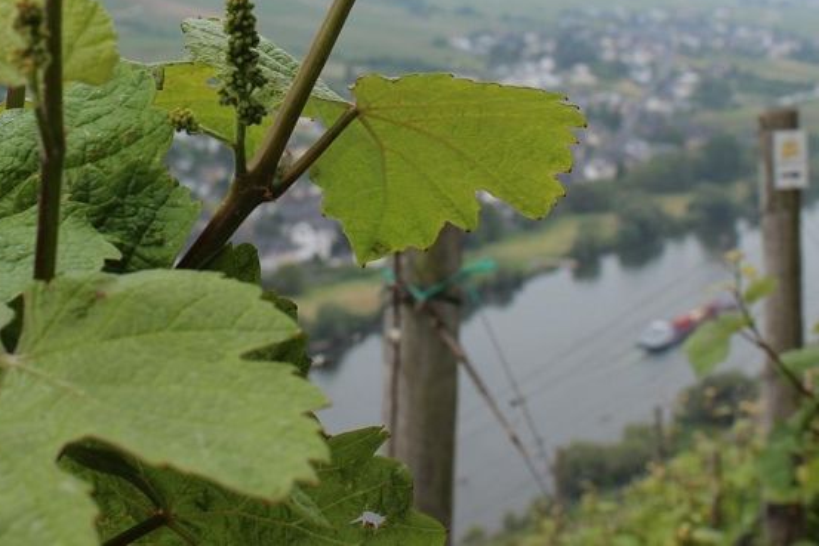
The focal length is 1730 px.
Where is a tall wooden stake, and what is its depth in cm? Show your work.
Location: (425, 375)
Opposite edges: (428, 514), (440, 233)
Size in the image = √((440 − 428)² + (514 − 233)²) = 281 px
True size ≈ 29.1 cm
Depth = focal length × true size ÷ size in the image = 1730 × 29.1 ÷ 281 = 179.2 cm
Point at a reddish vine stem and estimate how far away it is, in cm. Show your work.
Location: (313, 153)
Opposite edges: (271, 196), (356, 108)
Size in the image = √((356 − 271)² + (196 − 108)²) = 122 px
True size ≈ 4.9 cm
Depth = focal length × true size ÷ size in the image = 1730 × 4.9 ÷ 122 = 69.5 cm
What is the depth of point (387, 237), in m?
0.784
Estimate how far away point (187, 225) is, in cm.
68.6
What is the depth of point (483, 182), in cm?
75.5
